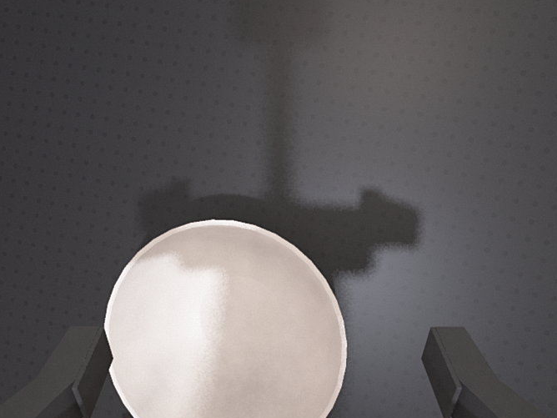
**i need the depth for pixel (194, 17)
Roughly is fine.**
31 cm

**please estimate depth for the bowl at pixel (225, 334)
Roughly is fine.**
32 cm

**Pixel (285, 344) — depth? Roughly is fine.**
31 cm

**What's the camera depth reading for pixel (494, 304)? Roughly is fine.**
29 cm

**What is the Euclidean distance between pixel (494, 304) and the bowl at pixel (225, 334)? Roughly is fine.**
20 cm

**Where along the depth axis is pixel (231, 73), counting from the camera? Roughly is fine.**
31 cm

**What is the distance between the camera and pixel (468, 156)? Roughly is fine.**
29 cm

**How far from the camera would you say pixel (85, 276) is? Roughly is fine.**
33 cm

